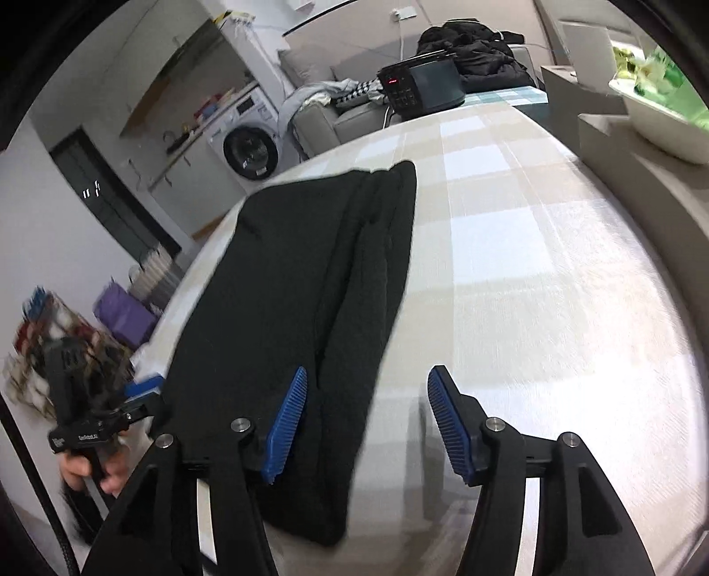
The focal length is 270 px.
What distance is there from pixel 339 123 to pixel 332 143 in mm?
151

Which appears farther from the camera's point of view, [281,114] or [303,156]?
[303,156]

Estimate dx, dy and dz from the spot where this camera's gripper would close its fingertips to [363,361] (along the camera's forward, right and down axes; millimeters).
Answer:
(35, -2, -1)

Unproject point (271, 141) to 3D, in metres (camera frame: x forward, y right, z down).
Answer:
(1.789, -0.747, -1.294)

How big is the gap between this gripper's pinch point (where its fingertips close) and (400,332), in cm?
5.6

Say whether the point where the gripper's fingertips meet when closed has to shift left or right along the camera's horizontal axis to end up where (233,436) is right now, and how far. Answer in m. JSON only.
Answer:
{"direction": "left", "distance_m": 0.043}

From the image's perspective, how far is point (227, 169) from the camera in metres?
2.206

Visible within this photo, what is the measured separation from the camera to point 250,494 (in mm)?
52

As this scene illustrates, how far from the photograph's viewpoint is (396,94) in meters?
0.766

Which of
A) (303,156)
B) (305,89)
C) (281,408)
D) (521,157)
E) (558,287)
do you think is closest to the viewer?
(281,408)

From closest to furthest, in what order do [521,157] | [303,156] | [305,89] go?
[521,157] → [305,89] → [303,156]

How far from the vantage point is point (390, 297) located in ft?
0.635

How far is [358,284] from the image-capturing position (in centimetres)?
20.3

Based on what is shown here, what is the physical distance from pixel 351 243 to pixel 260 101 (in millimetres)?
2162

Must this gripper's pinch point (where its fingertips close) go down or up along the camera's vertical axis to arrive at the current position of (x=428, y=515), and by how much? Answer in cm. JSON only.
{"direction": "down", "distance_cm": 6.7}

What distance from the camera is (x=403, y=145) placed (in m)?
0.393

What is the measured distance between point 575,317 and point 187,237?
401.1 centimetres

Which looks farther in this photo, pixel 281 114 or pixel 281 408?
pixel 281 114

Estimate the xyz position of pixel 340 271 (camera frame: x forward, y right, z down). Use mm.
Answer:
(221, -20, -26)

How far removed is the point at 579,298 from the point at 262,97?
2.311m

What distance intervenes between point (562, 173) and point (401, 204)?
0.586 ft

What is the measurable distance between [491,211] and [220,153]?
2.587m

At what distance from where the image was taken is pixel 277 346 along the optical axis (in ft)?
0.667

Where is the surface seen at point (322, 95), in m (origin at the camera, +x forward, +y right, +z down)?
(1.385, -0.278, -1.382)

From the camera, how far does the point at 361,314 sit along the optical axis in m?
0.184

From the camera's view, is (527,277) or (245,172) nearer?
(527,277)

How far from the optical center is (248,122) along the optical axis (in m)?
1.686
